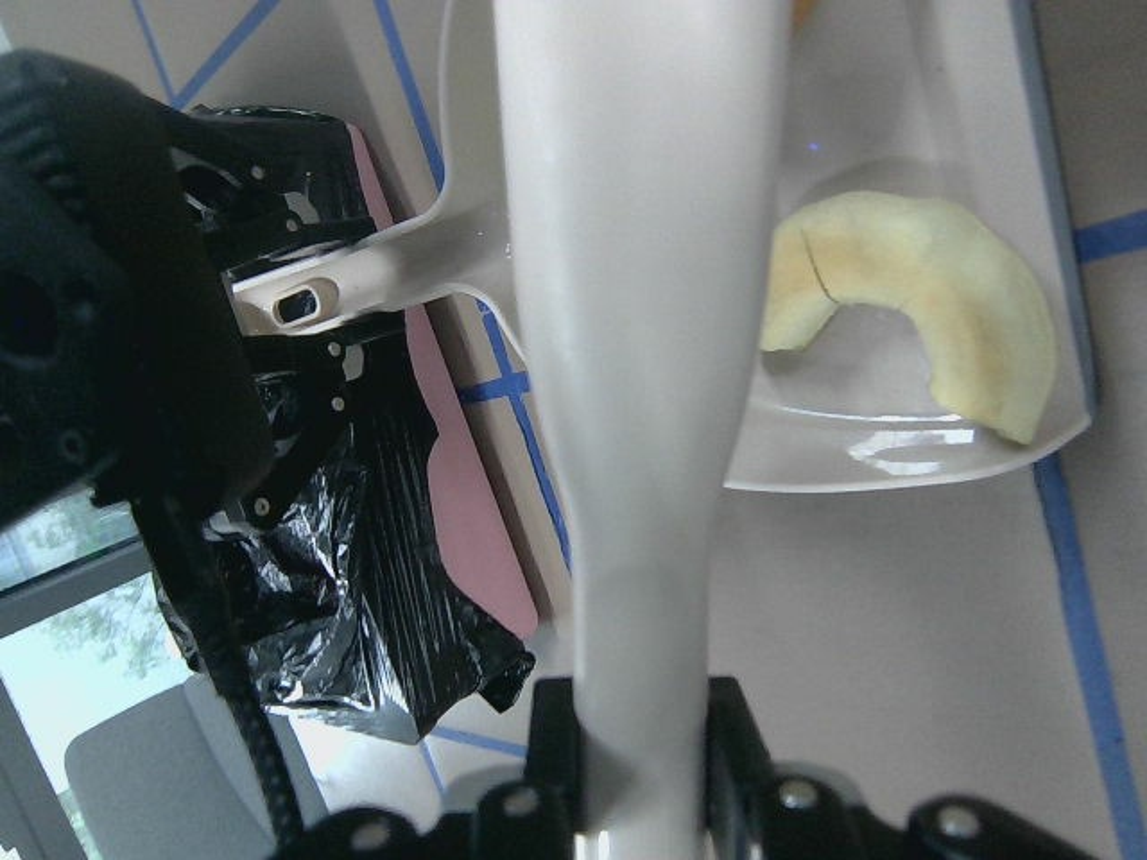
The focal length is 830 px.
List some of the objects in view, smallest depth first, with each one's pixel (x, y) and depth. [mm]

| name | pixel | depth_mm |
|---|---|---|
| peeled banana | [981, 316] | 240 |
| black plastic bag | [348, 611] | 414 |

